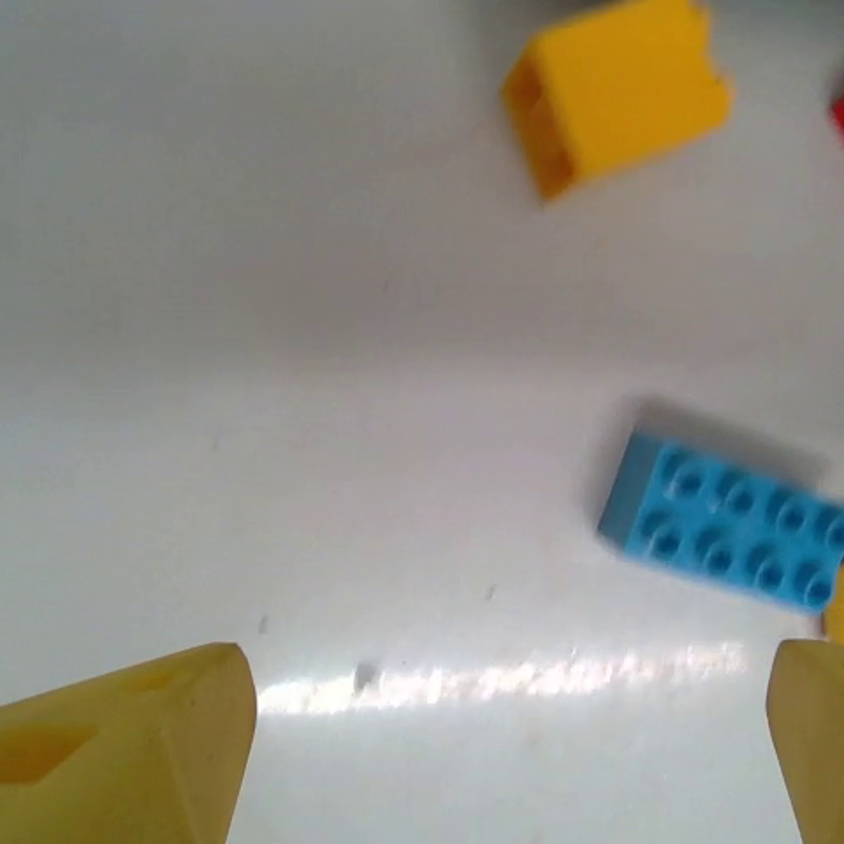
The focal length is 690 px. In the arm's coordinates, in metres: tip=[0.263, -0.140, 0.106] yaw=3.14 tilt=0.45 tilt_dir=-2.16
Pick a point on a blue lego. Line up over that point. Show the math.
Blue lego: pixel (691, 510)
Spot straight below the gripper: (420, 530)
Offset right in the picture ~ 0.067 m
Offset up in the picture ~ 0.004 m
Picture right, in the arm's axes = (cos(yaw), sin(yaw)) = (cos(3.14), sin(3.14)) = (-1.000, 0.002)
Picture up, in the arm's axes = (-sin(yaw), cos(yaw)) = (-0.002, -1.000)
Move = offset right * picture right + offset up * picture up = 0.067 * (-1.000, 0.002) + 0.004 * (-0.002, -1.000) = (-0.067, -0.004) m
Goal = tip + move = (0.263, -0.140) + (-0.067, -0.004) = (0.196, -0.144) m
Length of the move = sqrt((-0.067)**2 + (-0.004)**2) = 0.067 m
Lined up to begin with (within 0.02 m)? 0.067 >= 0.02, so no
